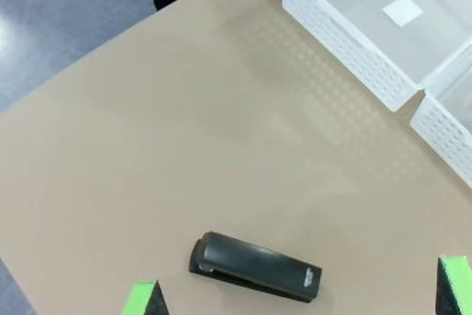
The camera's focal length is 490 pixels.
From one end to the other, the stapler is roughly 11.6 centimeters.
